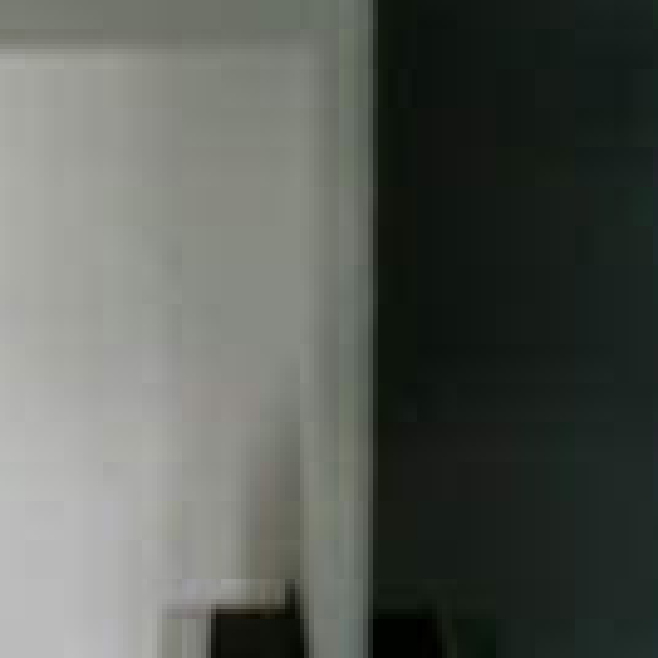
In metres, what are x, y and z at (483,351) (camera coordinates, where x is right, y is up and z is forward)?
(0.037, -0.003, 0.190)

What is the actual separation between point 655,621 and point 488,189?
3.16 inches

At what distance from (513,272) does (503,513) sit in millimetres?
35

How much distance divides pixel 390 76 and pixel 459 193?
0.075ft

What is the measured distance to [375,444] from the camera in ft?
0.62

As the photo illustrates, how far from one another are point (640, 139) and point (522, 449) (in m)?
0.05

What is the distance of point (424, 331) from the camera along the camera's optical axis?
18.7cm

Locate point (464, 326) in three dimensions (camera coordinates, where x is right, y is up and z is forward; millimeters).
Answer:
(32, 0, 188)

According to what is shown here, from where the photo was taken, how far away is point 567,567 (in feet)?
0.67

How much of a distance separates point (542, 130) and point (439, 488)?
5.5 cm

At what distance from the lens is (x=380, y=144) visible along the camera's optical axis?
0.580 ft

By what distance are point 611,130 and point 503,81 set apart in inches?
1.03

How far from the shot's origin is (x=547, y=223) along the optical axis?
18.5cm

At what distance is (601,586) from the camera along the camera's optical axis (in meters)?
0.21

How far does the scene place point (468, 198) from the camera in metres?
0.18

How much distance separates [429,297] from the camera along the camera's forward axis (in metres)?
0.19

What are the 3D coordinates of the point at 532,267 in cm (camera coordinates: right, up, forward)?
(4.8, 0.8, 18.7)

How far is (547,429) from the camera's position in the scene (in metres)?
0.20
